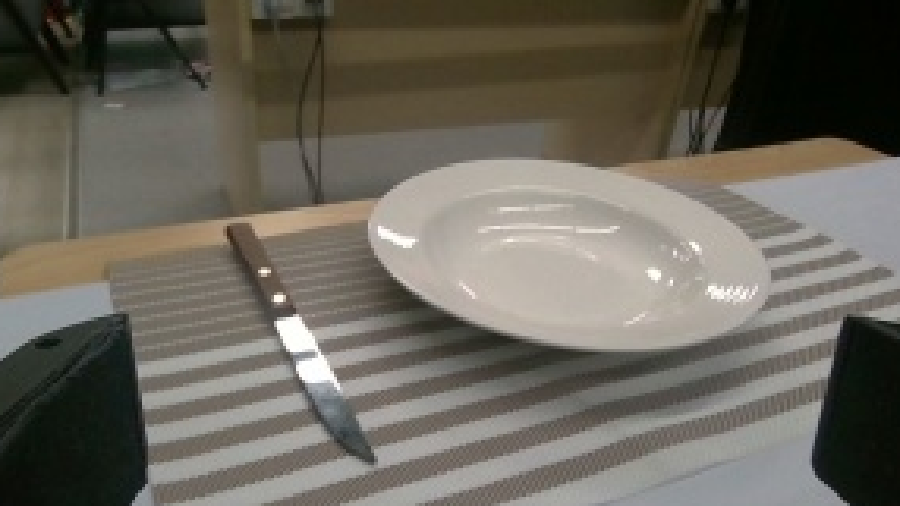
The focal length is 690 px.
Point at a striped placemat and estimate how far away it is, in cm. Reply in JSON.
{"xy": [523, 432], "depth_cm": 29.5}
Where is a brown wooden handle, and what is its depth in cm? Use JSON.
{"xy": [259, 268], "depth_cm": 37.8}
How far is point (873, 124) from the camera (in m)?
1.235
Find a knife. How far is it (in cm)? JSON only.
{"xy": [319, 381], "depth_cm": 31.0}
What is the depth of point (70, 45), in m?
3.113
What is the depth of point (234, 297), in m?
0.371
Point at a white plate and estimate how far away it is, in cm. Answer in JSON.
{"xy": [561, 253], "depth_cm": 41.4}
